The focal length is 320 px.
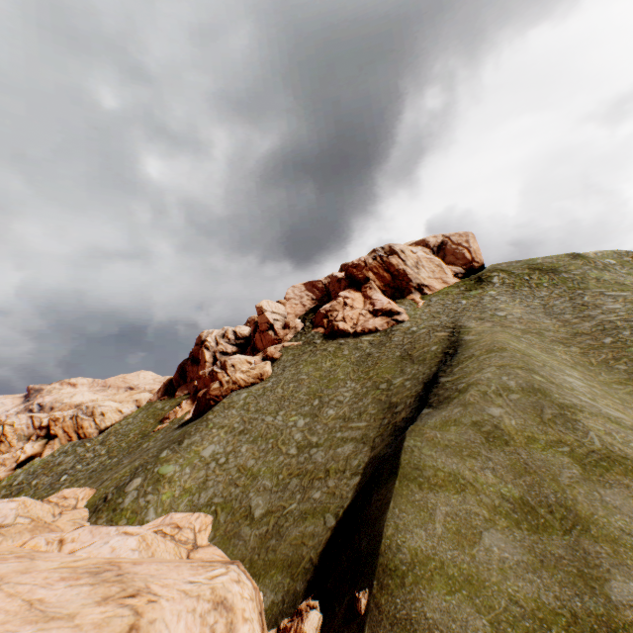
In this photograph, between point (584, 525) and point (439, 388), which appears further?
point (439, 388)

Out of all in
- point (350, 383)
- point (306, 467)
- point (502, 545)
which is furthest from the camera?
point (350, 383)

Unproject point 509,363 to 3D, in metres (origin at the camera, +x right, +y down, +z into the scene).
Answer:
(12.04, 2.92, 19.70)

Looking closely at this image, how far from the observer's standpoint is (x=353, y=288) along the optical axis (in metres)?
55.1

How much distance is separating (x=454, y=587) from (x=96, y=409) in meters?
67.9

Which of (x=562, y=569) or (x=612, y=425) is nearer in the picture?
(x=562, y=569)

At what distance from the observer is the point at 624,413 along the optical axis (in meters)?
16.2

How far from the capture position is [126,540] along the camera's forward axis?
15906mm

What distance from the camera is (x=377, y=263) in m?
54.6

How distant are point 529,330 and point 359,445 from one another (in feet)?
69.6

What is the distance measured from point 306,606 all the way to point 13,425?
77582 millimetres

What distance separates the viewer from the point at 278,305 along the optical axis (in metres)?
60.3

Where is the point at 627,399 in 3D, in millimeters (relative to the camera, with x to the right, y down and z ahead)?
(18305, 4860, 18625)

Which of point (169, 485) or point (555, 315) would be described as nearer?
point (169, 485)

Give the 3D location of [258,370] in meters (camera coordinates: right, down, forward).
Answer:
(-7.76, 7.23, 42.47)

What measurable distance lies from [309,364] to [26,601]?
33941 millimetres

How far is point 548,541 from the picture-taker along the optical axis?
9734 millimetres

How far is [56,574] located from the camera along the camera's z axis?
966cm

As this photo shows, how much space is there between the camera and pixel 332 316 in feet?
165

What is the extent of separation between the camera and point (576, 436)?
13078mm

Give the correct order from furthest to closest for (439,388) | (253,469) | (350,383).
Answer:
(350,383) > (253,469) > (439,388)

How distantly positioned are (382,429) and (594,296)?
32.8 meters

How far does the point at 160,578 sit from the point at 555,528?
12681 millimetres
